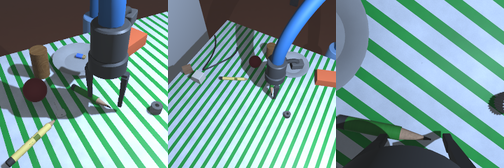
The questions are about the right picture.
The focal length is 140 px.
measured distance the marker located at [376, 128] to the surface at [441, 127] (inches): 3.1
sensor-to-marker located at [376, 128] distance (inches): 6.5
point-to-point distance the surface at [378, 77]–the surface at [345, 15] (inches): 3.2
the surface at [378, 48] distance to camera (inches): 7.0
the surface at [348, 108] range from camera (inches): 7.1
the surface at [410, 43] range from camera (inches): 7.0
